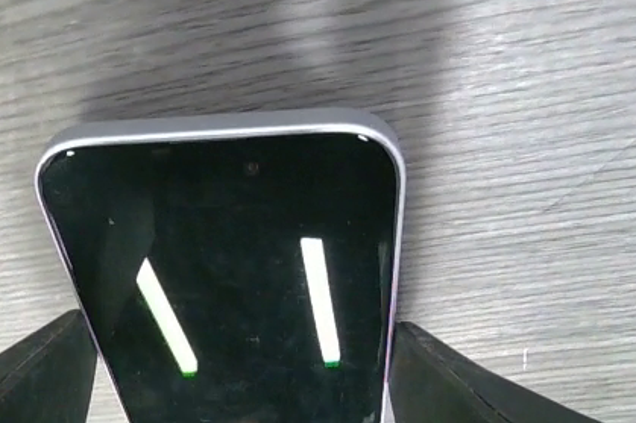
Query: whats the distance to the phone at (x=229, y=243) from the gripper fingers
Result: Around 0.035 m, I'd say.
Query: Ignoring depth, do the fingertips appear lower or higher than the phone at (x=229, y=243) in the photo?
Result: The fingertips are lower in the photo.
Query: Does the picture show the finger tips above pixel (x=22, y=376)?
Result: Yes.
